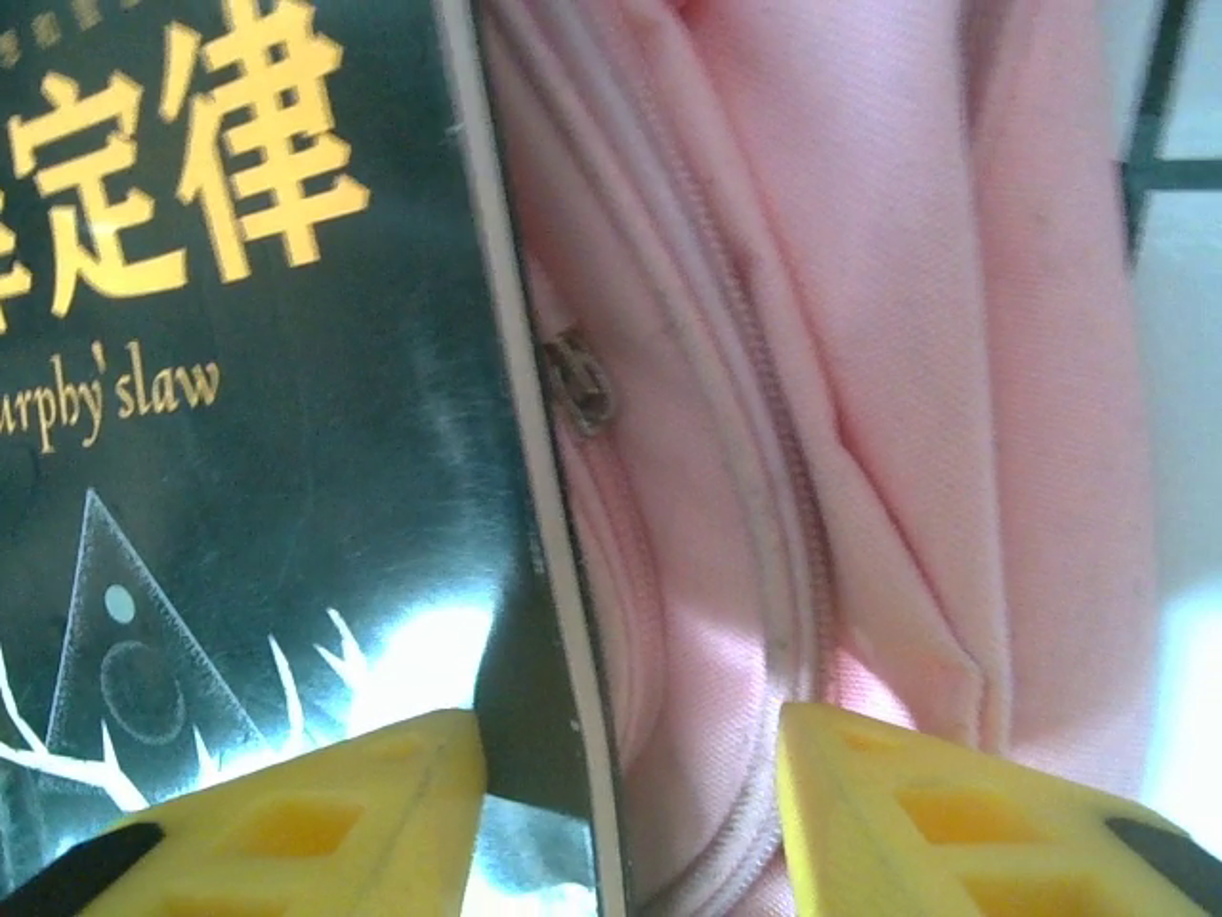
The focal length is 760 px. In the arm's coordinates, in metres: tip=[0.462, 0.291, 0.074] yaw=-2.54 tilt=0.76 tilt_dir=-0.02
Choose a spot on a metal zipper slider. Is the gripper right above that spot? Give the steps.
Metal zipper slider: pixel (579, 377)
Going straight down, the gripper lands at: (627, 745)
Offset right in the picture ~ -0.014 m
Offset up in the picture ~ 0.047 m
Picture right, in the arm's axes = (cos(yaw), sin(yaw)) = (cos(-2.54), sin(-2.54)) = (-0.824, -0.566)
Picture up, in the arm's axes = (-sin(yaw), cos(yaw)) = (0.566, -0.824)
Move = offset right * picture right + offset up * picture up = -0.014 * (-0.824, -0.566) + 0.047 * (0.566, -0.824) = (0.038, -0.031) m
Target = tip + move = (0.462, 0.291) + (0.038, -0.031) = (0.500, 0.260) m
Length of the move = sqrt(0.038**2 + (-0.031)**2) = 0.049 m
Lined up (within 0.02 m)? 0.049 >= 0.02, so no
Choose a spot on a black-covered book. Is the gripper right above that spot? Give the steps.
Black-covered book: pixel (287, 543)
Going straight down, the gripper lands at: (627, 745)
Offset right in the picture ~ -0.046 m
Offset up in the picture ~ 0.024 m
Picture right, in the arm's axes = (cos(yaw), sin(yaw)) = (cos(-2.54), sin(-2.54)) = (-0.824, -0.566)
Picture up, in the arm's axes = (-sin(yaw), cos(yaw)) = (0.566, -0.824)
Move = offset right * picture right + offset up * picture up = -0.046 * (-0.824, -0.566) + 0.024 * (0.566, -0.824) = (0.051, 0.006) m
Target = tip + move = (0.462, 0.291) + (0.051, 0.006) = (0.513, 0.297) m
Length of the move = sqrt(0.051**2 + 0.006**2) = 0.051 m
Lined up (within 0.02 m)? 0.051 >= 0.02, so no
